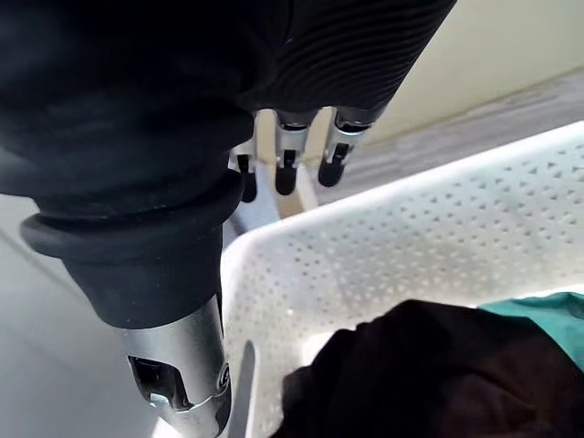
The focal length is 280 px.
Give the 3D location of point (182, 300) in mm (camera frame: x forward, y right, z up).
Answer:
(64, -24, -17)

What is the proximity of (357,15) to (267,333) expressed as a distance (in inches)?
8.84

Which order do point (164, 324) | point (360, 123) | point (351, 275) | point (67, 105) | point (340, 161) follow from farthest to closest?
point (351, 275)
point (340, 161)
point (360, 123)
point (164, 324)
point (67, 105)

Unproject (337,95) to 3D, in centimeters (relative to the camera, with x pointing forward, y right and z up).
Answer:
(8.0, 1.6, 3.9)

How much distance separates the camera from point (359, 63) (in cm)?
7.0

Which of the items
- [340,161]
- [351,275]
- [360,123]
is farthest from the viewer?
[351,275]

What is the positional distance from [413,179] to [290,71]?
6.06 inches

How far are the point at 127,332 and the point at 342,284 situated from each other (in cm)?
19.3

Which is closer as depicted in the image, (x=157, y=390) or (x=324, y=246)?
(x=157, y=390)

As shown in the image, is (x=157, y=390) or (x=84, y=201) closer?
(x=84, y=201)

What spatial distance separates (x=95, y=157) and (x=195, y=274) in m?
0.031

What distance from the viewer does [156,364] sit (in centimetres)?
7.0

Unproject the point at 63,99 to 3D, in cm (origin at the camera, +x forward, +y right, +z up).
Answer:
(3.9, -3.1, 1.9)

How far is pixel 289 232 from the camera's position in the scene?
21.4 cm

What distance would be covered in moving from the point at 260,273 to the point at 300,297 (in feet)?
0.161

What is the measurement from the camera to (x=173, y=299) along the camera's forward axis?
0.063m

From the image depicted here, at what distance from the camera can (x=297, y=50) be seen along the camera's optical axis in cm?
6.3

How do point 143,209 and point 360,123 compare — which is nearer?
point 143,209

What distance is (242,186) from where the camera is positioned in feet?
0.220

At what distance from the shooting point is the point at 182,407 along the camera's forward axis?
78 mm

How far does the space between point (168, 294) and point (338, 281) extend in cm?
19.2

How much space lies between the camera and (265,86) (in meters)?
0.066

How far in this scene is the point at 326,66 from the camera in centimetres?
6.9
